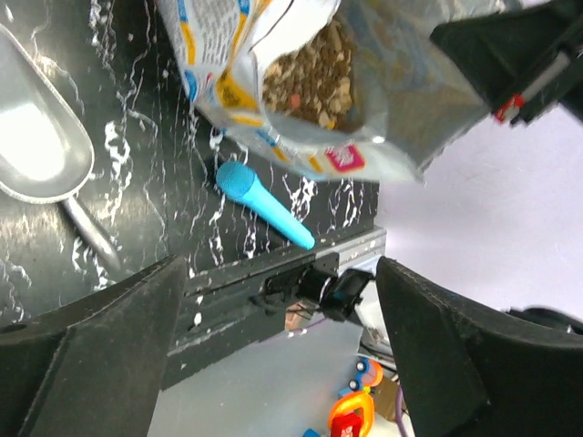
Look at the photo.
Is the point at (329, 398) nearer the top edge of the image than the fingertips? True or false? false
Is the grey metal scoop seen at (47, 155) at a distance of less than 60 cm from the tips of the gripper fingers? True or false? true
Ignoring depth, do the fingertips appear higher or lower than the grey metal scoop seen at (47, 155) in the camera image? lower
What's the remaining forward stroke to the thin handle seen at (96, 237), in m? approx. 0.134 m
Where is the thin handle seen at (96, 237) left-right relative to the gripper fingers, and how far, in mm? left by 188 mm
